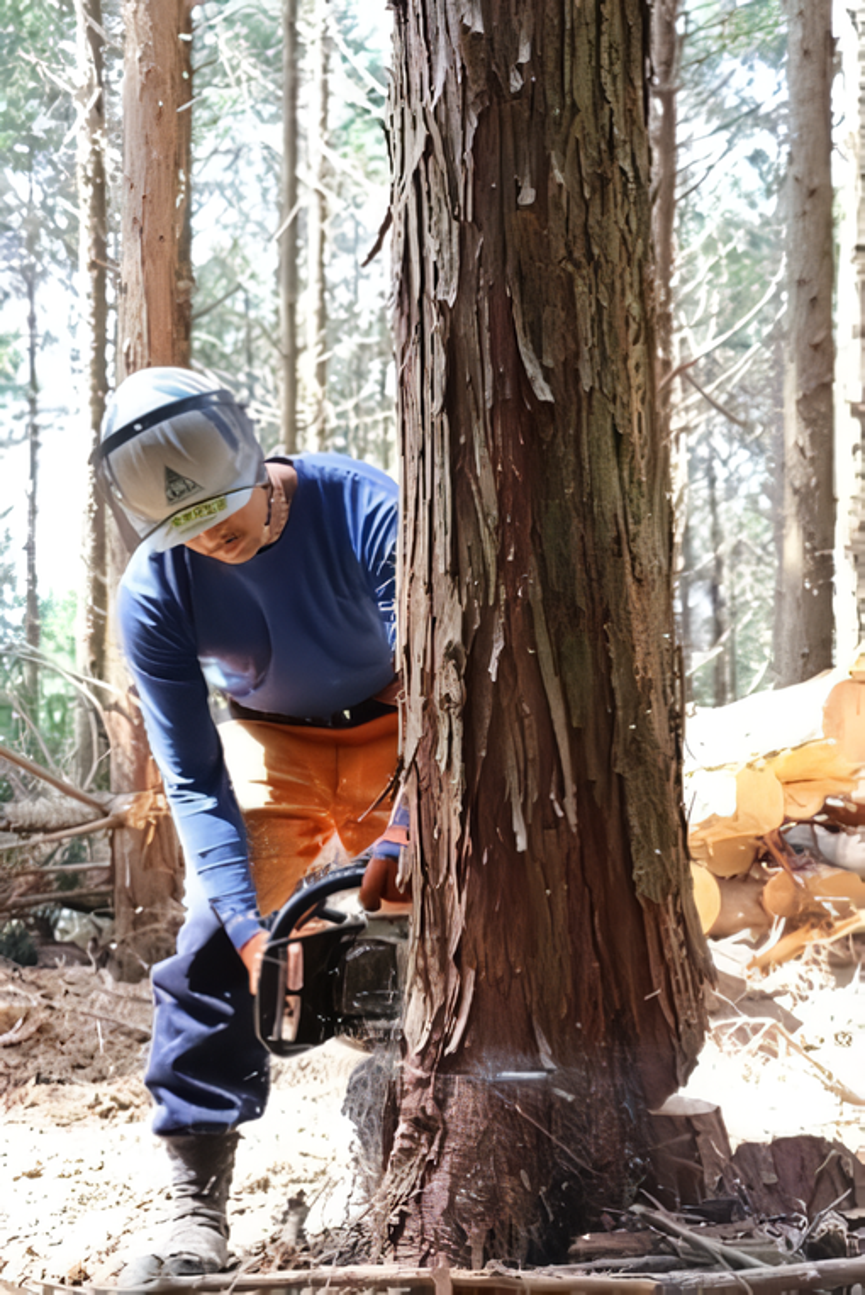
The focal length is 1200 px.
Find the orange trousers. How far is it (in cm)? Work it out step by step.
Position in the image: (307, 794)
Opposite edges: (250, 861), (394, 712)
Apparent size = √((394 - 250)² + (861 - 712)²) = 207 px
Physical size ≈ 33.5 cm
Depth = focal length × physical size / apparent size = 1200 × 33.5 / 207 = 194.2 cm
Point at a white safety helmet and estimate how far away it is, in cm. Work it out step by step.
Position in the image: (177, 455)
Opposite edges: (153, 368), (197, 534)
Apparent size = √((197 - 153)² + (534 - 368)²) = 172 px
Physical size ≈ 23.7 cm
Depth = focal length × physical size / apparent size = 1200 × 23.7 / 172 = 165.3 cm
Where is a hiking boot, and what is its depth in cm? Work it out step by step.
Position in the image: (192, 1211)
Opposite edges: (170, 1275), (217, 1134)
Apparent size = √((217 - 170)² + (1275 - 1134)²) = 149 px
Physical size ≈ 21.3 cm
Depth = focal length × physical size / apparent size = 1200 × 21.3 / 149 = 171.5 cm
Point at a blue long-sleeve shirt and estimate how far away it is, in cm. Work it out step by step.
Position in the image: (262, 648)
Opposite edges: (187, 858), (346, 458)
Apparent size = √((346 - 187)² + (858 - 458)²) = 430 px
Physical size ≈ 63.4 cm
Depth = focal length × physical size / apparent size = 1200 × 63.4 / 430 = 176.9 cm
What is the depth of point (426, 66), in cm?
145.7
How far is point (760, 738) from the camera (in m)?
2.221
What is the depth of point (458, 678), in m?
1.473
